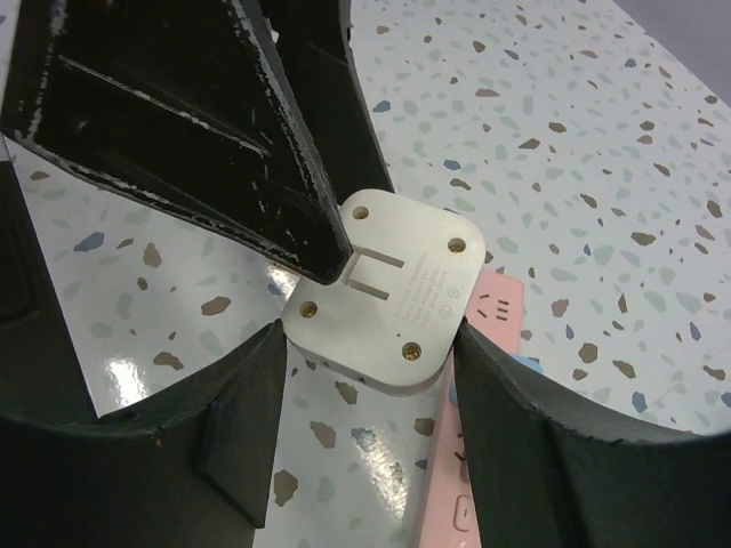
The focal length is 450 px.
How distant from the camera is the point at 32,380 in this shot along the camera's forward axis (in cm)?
27.0

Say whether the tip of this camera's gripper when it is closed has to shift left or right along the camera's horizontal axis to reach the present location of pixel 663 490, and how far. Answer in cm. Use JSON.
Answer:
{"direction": "right", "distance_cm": 3.1}

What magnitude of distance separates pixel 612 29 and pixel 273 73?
0.618 m

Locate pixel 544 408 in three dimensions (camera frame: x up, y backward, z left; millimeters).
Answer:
(-22, -78, -30)

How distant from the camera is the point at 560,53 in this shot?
20.28 inches

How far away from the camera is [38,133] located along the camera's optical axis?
0.331ft

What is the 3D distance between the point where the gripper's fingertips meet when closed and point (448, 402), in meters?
0.152

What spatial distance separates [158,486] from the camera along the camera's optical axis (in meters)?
0.060

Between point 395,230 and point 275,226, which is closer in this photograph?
point 275,226

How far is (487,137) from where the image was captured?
0.432m

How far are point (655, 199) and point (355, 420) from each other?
36.0 centimetres

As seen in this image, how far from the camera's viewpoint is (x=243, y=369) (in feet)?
0.333

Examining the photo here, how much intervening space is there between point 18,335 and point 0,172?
0.448 feet

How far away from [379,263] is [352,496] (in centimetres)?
18.8

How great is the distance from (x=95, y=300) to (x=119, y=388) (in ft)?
0.213

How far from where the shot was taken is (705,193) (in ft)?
1.473

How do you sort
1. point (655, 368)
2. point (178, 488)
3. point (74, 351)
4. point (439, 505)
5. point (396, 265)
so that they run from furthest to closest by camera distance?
point (655, 368) > point (74, 351) > point (439, 505) > point (396, 265) > point (178, 488)

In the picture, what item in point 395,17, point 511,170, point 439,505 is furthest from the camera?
point 395,17

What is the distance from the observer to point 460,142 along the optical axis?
423mm

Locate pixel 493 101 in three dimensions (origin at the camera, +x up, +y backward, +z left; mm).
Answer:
(184, -457, -122)

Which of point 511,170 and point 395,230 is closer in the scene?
point 395,230

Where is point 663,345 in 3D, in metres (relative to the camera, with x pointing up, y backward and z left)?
(-0.052, -0.360, -0.233)

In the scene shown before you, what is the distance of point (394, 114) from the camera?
0.425 metres

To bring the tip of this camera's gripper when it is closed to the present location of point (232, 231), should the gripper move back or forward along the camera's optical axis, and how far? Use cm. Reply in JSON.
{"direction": "back", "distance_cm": 3.3}

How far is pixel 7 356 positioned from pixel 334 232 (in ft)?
0.897

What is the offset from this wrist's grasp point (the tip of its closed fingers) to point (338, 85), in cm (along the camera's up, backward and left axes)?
(9.6, -3.0, 1.3)

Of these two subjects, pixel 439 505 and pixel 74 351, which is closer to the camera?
pixel 439 505
